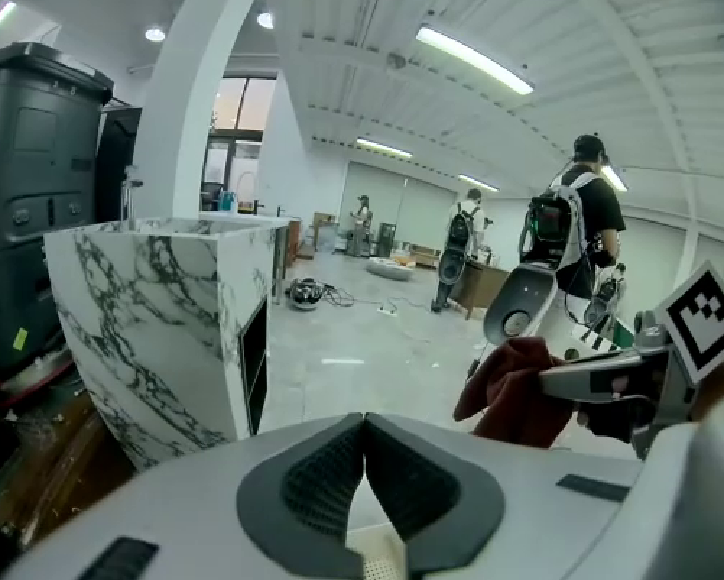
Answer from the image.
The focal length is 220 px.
Estimate the camera's range to the spot at pixel (327, 191). In m, please. Answer: 5.53 m
how far past the towel seen at (519, 388) is the spot at pixel (487, 258), depth-wise
In m, please. Answer: 2.66 m
The spot at pixel (512, 180) vs the spot at pixel (402, 375), which is nearer the lens? Answer: The spot at pixel (402, 375)
Depth of the spot at pixel (506, 366) from the viewer? In m, please. Answer: 0.19 m
Say the depth of the spot at pixel (295, 155). In m, please. Answer: 5.10 m
